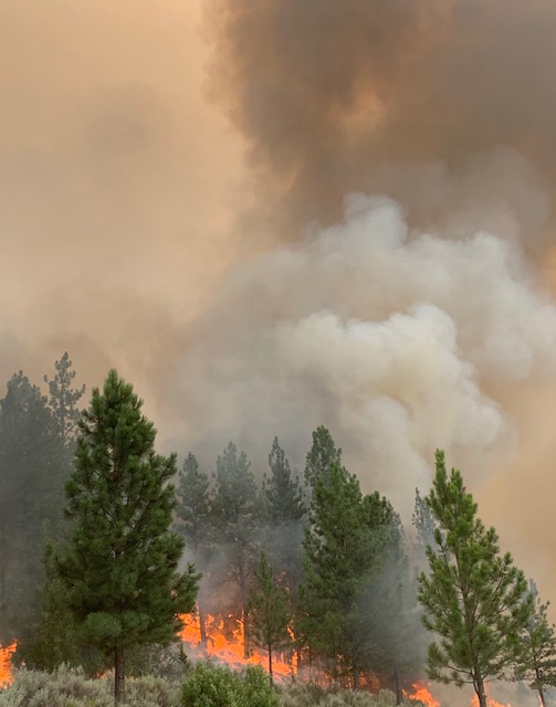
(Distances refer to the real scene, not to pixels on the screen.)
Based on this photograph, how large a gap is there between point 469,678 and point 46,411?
35.9m

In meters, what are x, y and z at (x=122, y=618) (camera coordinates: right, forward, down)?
(-5.30, 18.38, 9.00)

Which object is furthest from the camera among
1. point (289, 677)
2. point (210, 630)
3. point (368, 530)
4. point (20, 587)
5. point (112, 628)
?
point (210, 630)

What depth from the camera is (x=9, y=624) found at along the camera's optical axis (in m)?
37.2

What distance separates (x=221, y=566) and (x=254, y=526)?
16.2 feet

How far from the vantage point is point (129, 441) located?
20.1m

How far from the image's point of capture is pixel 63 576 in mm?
19297

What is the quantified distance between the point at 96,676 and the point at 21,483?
18.0 m

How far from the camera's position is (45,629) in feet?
70.3

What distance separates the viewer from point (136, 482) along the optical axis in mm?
19703

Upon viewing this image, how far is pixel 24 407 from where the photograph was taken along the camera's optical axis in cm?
4578

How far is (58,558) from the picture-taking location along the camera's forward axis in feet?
62.6

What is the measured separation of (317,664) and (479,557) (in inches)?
1271

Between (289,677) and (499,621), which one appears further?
(289,677)

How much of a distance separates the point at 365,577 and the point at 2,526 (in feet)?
95.8

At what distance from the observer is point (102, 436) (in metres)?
20.1

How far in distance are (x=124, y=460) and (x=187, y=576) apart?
497 cm

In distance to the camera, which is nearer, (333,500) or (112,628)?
(112,628)

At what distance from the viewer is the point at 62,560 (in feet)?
62.8

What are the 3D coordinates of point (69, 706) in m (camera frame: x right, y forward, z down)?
(-6.07, 15.72, 10.27)

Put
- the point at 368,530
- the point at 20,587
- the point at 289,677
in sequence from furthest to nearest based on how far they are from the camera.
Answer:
the point at 289,677, the point at 20,587, the point at 368,530

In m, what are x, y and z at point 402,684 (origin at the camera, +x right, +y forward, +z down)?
(10.45, 45.22, 27.69)
